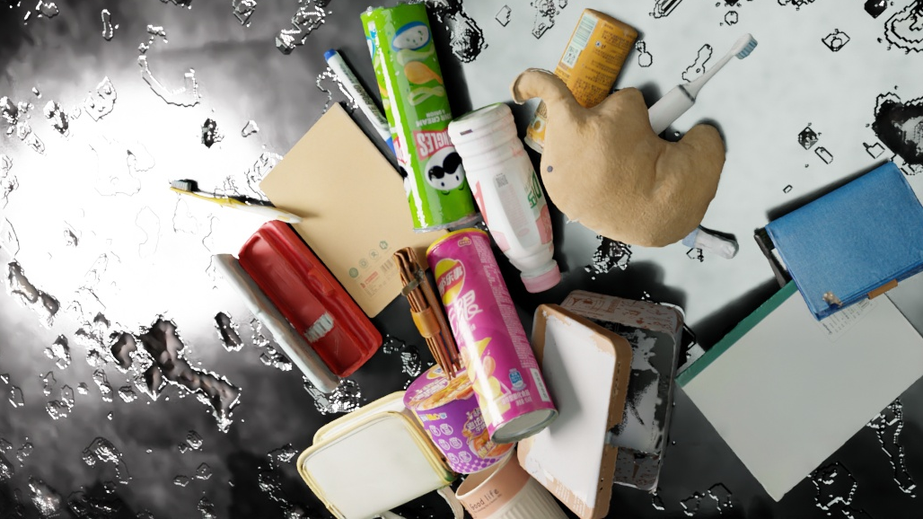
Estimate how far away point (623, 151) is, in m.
0.737
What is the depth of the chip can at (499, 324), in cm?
82.8
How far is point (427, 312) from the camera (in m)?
0.856
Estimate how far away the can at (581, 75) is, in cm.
81.4
